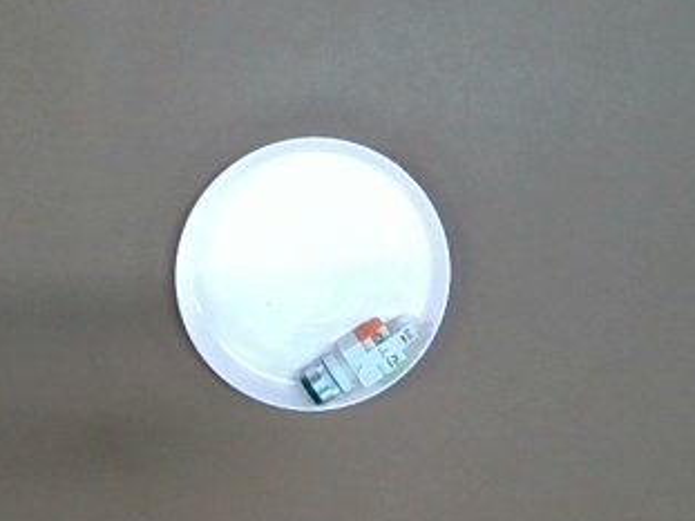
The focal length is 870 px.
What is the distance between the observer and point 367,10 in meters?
0.589

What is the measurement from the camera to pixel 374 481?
0.622 metres

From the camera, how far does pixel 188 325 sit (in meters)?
0.577

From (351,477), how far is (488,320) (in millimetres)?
147

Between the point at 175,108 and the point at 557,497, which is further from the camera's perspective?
the point at 557,497

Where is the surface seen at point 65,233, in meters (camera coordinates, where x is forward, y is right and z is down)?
(0.579, -0.194, -0.019)

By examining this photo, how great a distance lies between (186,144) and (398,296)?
17.9cm

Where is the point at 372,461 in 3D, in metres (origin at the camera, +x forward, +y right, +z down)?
(0.621, 0.017, 0.145)

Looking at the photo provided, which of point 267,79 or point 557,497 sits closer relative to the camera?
point 267,79

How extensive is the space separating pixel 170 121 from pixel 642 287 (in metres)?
0.345

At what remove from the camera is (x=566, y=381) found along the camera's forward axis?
63.2cm

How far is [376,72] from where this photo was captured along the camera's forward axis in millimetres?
594

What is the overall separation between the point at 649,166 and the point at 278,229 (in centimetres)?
25.6

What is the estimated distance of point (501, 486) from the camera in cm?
63.4

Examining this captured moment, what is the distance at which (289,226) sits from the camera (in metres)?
0.593

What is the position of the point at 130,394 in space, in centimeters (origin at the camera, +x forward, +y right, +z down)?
(59.5, -15.4, 9.5)

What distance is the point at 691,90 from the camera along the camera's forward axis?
62.1cm

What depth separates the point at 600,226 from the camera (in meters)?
0.623

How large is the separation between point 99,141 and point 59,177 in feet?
0.121

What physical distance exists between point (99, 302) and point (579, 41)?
0.369 m
